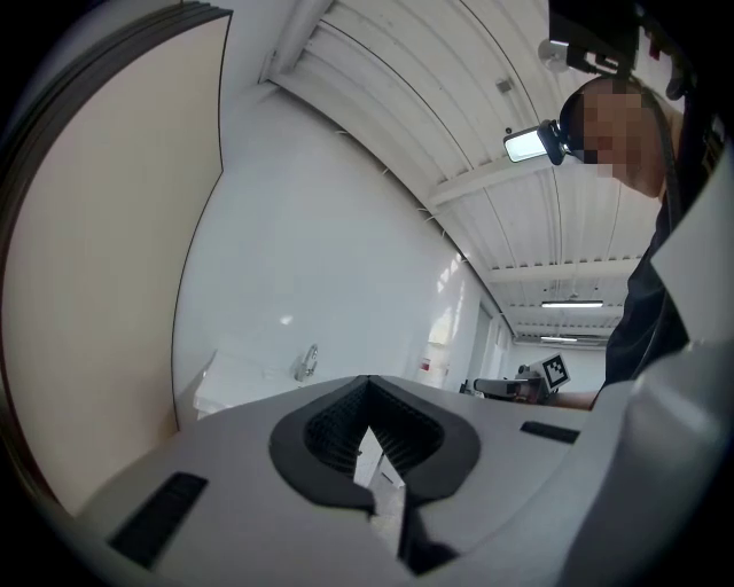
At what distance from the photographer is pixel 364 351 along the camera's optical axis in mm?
1371

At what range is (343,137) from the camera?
131.0 cm

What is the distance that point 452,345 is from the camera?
2.237m

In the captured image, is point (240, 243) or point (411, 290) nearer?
point (240, 243)

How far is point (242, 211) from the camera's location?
876 millimetres

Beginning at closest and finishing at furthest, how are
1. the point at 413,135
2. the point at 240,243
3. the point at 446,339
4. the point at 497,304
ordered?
1. the point at 240,243
2. the point at 413,135
3. the point at 446,339
4. the point at 497,304

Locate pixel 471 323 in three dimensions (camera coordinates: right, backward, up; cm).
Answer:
(182.5, -265.1, -51.0)

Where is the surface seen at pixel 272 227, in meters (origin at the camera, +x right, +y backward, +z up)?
(-0.579, -0.990, 0.420)

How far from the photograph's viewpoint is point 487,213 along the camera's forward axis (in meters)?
1.727

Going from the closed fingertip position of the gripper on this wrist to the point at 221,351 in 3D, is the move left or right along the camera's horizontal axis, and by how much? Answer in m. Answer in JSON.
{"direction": "left", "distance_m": 0.810}

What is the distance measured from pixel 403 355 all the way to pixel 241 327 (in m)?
1.397

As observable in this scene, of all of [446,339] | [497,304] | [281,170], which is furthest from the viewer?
[497,304]

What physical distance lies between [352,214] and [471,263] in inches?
82.14

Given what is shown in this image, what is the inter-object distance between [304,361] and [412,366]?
1.166 metres

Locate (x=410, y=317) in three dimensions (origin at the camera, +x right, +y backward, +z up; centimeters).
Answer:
(46.3, -171.0, -23.4)

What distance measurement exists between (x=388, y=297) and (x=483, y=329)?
3130mm

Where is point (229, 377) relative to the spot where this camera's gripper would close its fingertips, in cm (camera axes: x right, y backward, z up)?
(-62.1, -52.5, -33.2)

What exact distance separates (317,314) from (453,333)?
1958 mm

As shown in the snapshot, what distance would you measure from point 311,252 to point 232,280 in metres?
0.529

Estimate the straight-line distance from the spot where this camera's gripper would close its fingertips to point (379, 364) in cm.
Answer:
146.5

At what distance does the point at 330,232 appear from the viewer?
4.053 feet

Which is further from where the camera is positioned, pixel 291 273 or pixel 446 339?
pixel 446 339

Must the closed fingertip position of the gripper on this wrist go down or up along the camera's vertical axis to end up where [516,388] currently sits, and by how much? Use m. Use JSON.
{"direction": "down", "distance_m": 0.133}

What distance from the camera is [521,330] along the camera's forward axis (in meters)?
3.675

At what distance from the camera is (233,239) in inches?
33.56

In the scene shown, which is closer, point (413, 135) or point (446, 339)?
point (413, 135)

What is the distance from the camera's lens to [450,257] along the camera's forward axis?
7.459 ft
